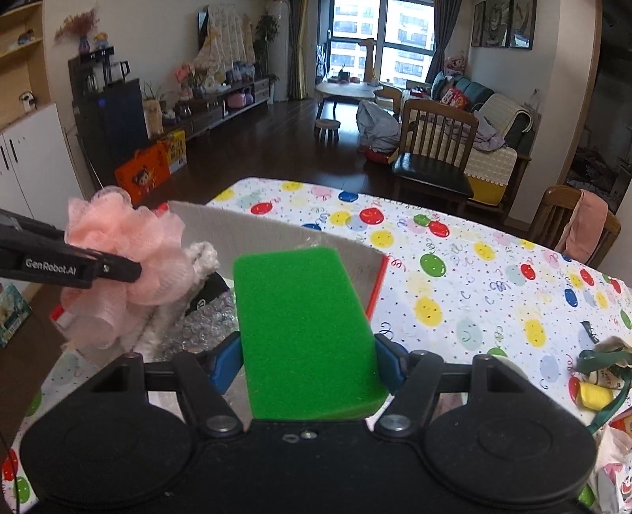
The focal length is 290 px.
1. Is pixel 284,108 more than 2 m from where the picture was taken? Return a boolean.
true
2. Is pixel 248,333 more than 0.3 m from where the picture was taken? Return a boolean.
false
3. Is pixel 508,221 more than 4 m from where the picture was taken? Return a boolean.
false
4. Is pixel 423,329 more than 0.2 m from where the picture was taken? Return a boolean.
true
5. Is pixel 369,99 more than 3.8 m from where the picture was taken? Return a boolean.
false
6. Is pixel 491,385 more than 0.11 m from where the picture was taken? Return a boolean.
false
